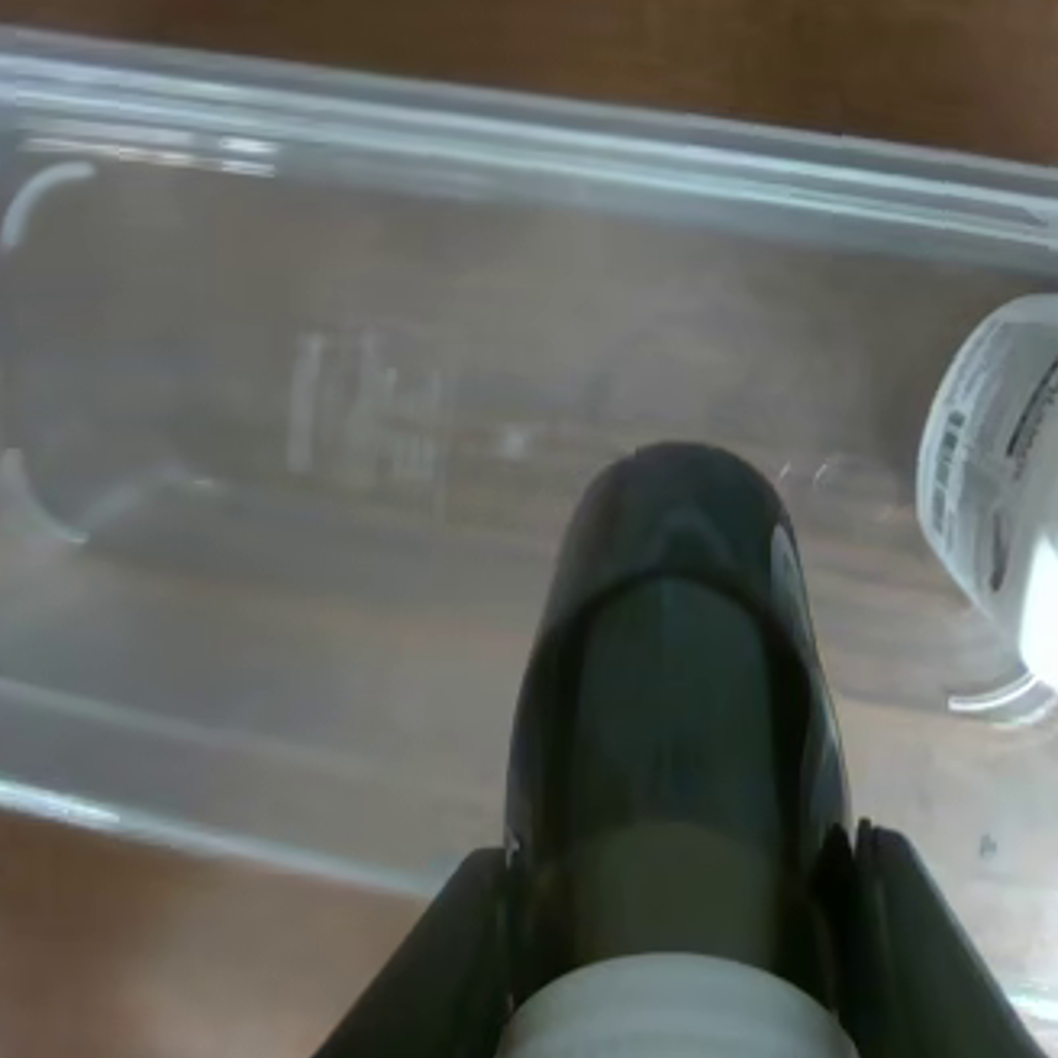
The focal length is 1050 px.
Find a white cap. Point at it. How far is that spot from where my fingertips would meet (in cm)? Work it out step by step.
Where the fingertips would meet: pixel (624, 907), depth ≈ 9.5 cm
White cap: pixel (659, 1027), depth ≈ 6.9 cm
Ahead = object depth - fingertip depth = 6.9 - 9.5 = -2.6 cm
Right of the fingertips ≈ 0.2 cm
Down from the fingertips ≈ -0.2 cm
Distance = √(ahead² + right² + down²) = √((-2.6)² + 0.2² + (-0.2)²) = 2.6 cm
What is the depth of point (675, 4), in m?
0.240
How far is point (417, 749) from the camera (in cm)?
29.2
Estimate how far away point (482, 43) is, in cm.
24.7
